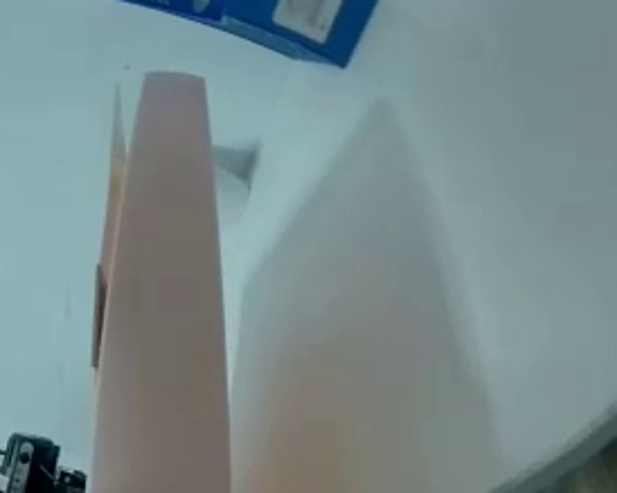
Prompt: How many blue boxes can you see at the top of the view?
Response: There is one blue box.

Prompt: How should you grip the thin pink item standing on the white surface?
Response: Gently, without creasing it

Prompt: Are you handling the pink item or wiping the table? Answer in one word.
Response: Handling

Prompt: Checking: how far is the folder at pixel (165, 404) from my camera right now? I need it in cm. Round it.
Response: 8 centimetres

